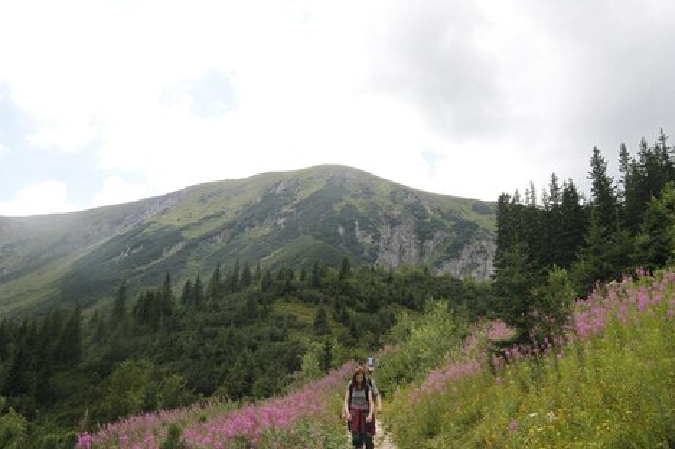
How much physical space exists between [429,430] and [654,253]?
54.8 ft

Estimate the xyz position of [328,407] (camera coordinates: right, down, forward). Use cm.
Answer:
(-24, 542, 1441)

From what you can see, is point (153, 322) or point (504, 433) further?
point (153, 322)

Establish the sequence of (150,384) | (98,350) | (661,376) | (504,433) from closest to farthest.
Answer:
(661,376)
(504,433)
(150,384)
(98,350)

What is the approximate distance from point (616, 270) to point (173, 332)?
54463 millimetres

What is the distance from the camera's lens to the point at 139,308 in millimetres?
81170

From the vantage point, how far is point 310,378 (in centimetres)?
2450

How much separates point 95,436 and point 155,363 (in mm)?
42390

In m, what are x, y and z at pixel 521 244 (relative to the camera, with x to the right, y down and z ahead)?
(4.44, 0.48, 11.21)

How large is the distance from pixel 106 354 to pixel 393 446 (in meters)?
53.2

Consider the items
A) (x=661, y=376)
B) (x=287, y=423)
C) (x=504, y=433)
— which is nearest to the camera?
(x=661, y=376)

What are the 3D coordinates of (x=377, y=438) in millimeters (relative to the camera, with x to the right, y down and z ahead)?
(1085, 5656, 12871)

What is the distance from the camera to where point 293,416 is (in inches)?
446

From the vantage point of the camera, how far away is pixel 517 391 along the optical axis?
8697 mm

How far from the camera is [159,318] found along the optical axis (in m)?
76.3

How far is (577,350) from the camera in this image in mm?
8754

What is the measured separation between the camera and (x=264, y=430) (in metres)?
9.41

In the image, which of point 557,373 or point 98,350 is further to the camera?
point 98,350

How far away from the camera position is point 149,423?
12676mm

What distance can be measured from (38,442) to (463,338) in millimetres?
14540

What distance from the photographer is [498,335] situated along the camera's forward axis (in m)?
12.6

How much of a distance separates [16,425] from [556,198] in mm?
53872

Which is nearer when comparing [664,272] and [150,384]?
[664,272]
